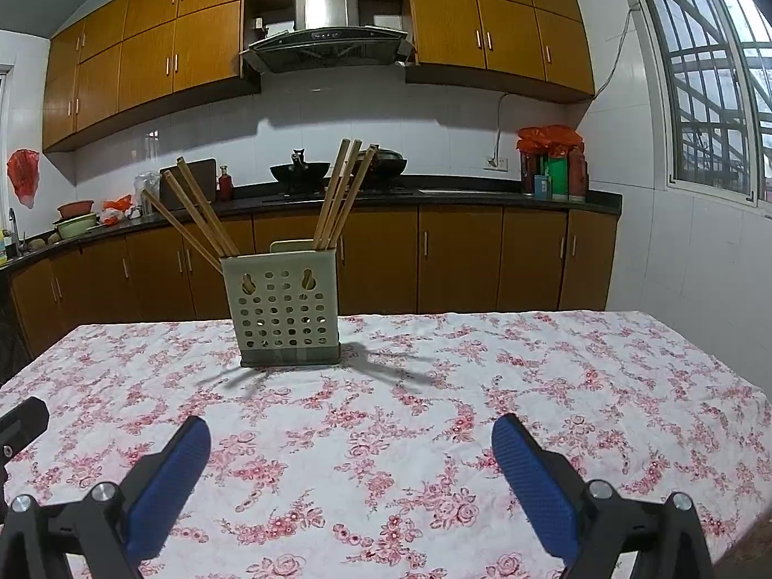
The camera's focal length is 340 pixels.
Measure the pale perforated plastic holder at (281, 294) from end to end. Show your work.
Actual size ≈ 15.7 cm
Opposite edges: (277, 241), (284, 365)
Apparent size = √((284 - 277)² + (365 - 241)²) = 124 px
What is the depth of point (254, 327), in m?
0.404
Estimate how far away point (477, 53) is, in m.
1.288
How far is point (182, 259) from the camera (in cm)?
155.7
